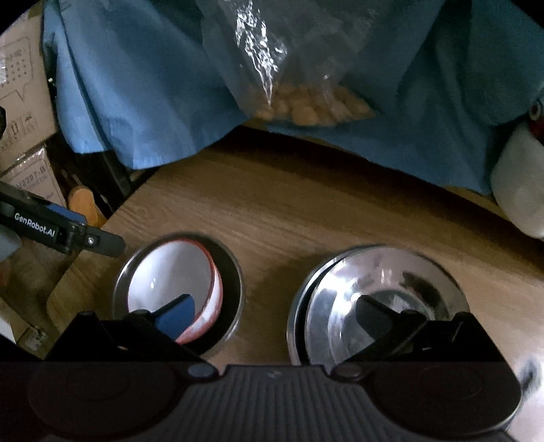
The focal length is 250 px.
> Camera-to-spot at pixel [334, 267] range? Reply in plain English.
I'd estimate 22.2 centimetres.
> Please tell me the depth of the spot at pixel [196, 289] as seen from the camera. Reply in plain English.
I'd estimate 19.1 centimetres.
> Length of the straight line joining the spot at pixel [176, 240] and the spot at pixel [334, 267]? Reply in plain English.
It's about 14.2 centimetres.
